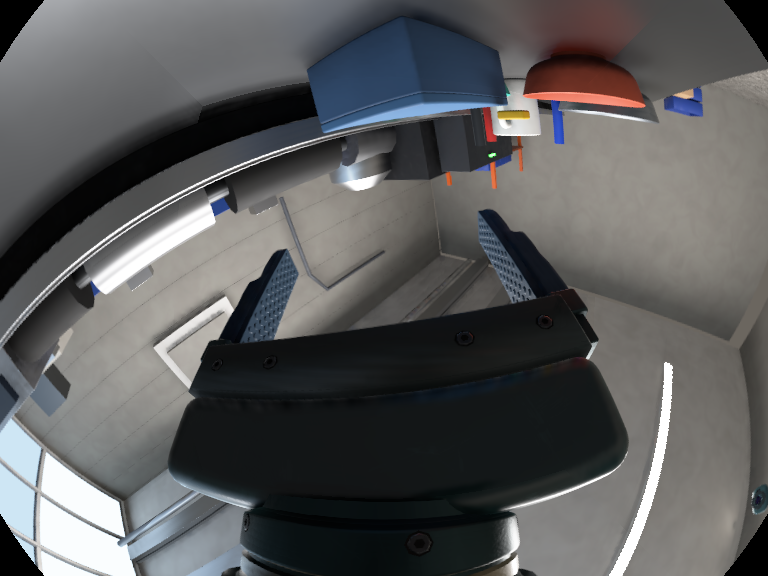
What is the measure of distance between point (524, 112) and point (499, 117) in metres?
0.022

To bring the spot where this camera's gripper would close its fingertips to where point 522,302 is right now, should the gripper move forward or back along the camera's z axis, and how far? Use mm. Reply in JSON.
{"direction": "back", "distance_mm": 87}

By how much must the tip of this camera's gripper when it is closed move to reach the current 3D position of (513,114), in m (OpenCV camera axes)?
(0.105, -0.114, 0.017)

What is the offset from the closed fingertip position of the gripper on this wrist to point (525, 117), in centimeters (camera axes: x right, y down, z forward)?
(11.6, -11.2, 1.5)

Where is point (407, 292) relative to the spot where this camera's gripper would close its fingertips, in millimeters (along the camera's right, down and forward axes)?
(472, 116, 5217)

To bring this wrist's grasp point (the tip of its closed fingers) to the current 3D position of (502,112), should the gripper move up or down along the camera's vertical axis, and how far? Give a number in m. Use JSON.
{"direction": "up", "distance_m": 0.118}

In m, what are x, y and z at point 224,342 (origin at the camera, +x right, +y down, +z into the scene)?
(-0.062, 0.021, 0.091)

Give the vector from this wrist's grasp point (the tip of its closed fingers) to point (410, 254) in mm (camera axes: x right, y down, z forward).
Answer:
(551, -669, 5369)

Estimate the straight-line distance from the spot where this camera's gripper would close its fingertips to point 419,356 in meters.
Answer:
0.101

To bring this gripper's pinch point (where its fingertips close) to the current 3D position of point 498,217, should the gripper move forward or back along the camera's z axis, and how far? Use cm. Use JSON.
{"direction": "back", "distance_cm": 2.5}

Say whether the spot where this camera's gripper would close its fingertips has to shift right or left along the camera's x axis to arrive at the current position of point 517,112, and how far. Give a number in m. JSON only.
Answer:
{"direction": "right", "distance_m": 0.108}

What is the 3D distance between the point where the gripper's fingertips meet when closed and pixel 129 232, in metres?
0.634

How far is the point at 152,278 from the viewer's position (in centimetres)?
230.1

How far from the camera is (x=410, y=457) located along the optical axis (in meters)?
0.041

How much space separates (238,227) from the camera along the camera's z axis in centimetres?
296.6

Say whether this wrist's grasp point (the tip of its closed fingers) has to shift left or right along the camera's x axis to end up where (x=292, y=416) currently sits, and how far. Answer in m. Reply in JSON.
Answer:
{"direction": "left", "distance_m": 0.019}

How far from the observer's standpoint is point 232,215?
2.864 metres

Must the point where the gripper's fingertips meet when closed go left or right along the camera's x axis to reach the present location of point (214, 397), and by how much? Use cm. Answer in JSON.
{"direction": "left", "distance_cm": 4.7}
